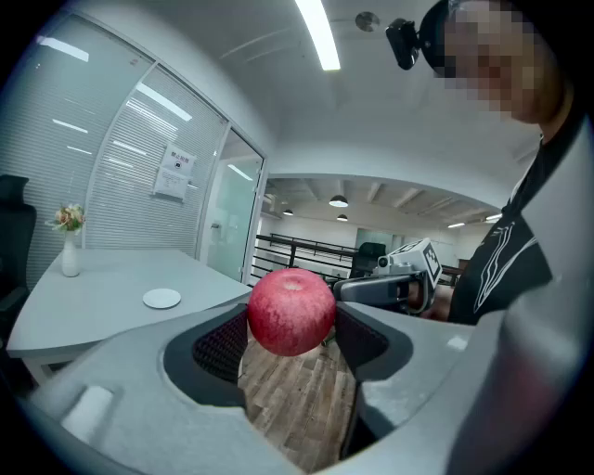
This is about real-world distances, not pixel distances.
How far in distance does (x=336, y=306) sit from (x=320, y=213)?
580.8 cm

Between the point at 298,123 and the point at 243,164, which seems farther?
the point at 298,123

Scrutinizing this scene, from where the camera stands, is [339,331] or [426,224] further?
[426,224]

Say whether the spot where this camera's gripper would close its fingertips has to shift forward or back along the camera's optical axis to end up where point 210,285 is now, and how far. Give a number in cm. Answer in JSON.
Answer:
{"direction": "forward", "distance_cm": 55.8}

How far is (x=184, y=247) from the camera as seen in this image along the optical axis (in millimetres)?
1252

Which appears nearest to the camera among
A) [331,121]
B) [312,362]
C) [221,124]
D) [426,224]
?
[312,362]

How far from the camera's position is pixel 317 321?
0.253ft

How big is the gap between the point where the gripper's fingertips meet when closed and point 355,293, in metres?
0.076

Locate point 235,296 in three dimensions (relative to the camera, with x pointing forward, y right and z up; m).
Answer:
(0.624, -0.301, -0.300)

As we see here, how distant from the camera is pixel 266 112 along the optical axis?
77.89 inches

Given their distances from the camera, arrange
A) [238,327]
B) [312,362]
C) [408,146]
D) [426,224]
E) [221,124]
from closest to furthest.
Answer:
[238,327]
[312,362]
[221,124]
[408,146]
[426,224]

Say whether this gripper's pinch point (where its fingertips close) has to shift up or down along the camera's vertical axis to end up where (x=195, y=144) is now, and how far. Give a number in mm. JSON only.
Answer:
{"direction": "up", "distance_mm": 1020}

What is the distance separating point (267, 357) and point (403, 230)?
6.529 metres

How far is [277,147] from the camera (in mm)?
2430

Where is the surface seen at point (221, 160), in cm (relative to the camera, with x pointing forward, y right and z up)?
(161.8, -101.0, 101.8)

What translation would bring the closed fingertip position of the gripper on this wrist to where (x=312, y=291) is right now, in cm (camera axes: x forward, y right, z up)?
(-2.3, 0.2, 1.7)

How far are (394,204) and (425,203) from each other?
122.4 cm

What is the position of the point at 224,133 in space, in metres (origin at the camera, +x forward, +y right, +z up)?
(1.408, -0.907, 1.287)

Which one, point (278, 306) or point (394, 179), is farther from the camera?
point (394, 179)

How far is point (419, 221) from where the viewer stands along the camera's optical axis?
4949 millimetres

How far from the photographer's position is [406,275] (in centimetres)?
15.8

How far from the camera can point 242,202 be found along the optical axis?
7.098ft

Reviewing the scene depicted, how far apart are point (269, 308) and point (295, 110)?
342.3 cm

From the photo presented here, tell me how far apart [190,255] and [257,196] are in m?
1.453

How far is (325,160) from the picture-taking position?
2.094 metres

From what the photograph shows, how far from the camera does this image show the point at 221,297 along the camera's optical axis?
58.3cm

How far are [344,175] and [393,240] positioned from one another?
4.974 metres
